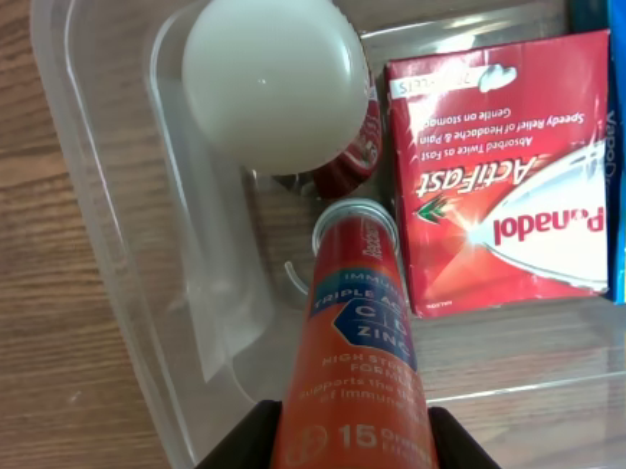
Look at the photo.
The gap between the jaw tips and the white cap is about 6.7 cm.
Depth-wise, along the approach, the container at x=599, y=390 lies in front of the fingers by 9.8 cm.
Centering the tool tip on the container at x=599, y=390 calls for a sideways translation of 11.7 cm to the right.
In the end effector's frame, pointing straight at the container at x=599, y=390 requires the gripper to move down.
